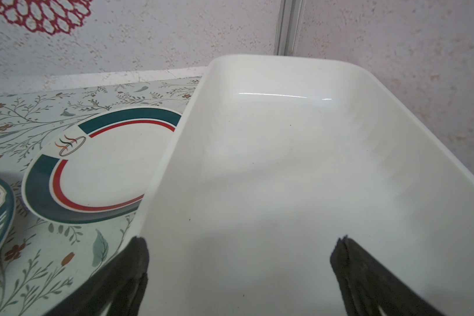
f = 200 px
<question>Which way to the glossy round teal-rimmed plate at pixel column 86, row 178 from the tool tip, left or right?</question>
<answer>Left</answer>
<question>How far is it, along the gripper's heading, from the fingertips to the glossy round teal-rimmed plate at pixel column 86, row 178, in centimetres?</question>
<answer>12.0 cm</answer>
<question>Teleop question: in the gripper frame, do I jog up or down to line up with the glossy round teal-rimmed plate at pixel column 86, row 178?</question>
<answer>Down</answer>
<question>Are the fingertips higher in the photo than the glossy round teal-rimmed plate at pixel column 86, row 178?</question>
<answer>No</answer>
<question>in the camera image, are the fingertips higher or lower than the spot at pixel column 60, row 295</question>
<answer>Higher</answer>
